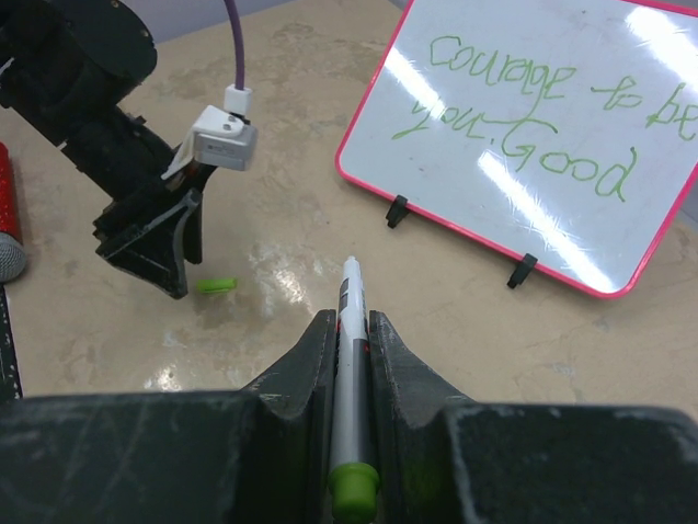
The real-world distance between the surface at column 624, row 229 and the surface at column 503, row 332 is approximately 5.9 in.
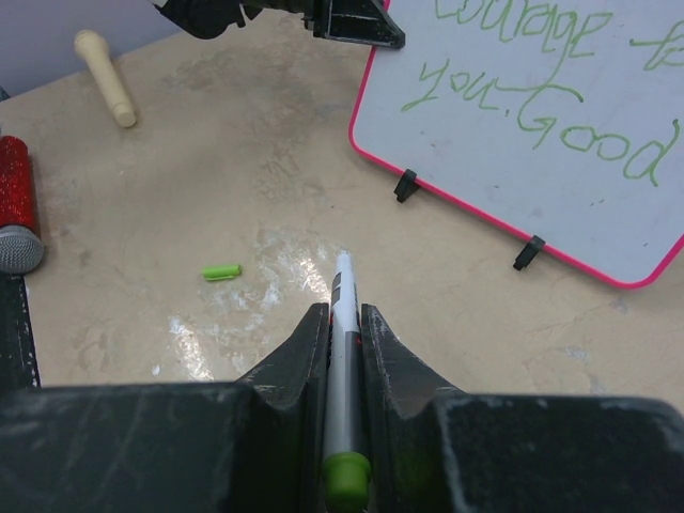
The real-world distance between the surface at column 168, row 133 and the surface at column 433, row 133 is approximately 14.9 in.
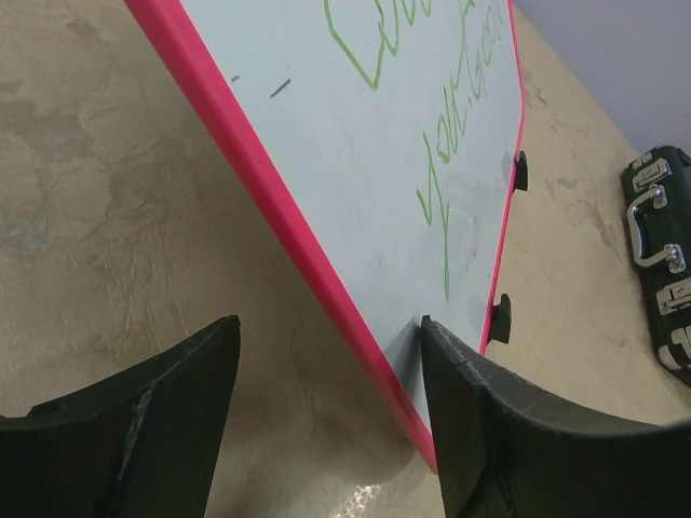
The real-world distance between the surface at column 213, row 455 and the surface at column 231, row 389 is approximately 0.9 in.
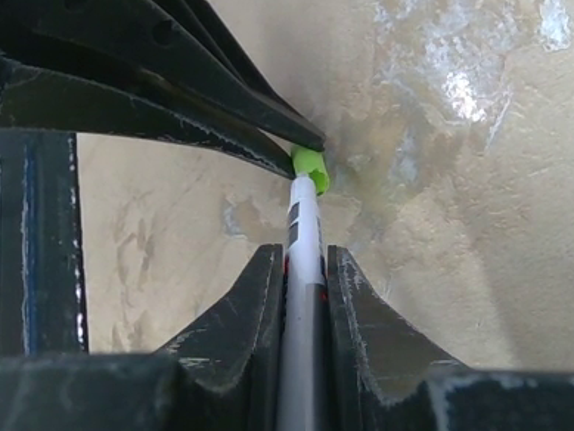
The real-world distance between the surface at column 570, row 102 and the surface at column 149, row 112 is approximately 5.4 in.
